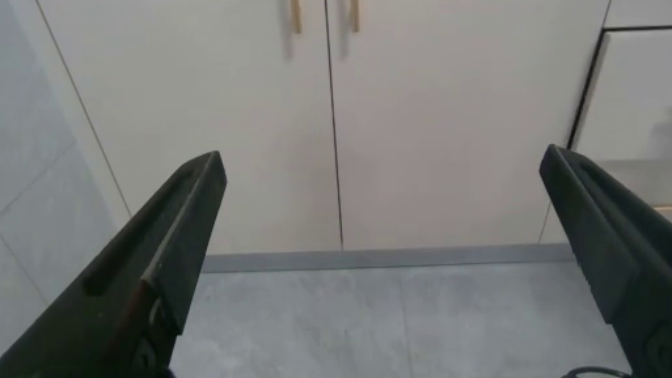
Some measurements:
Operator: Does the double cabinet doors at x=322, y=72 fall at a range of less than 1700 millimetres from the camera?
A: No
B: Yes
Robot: B: Yes
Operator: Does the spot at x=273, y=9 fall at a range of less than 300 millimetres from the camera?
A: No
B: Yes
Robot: A: No
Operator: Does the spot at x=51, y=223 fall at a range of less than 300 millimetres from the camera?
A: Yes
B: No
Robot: B: No
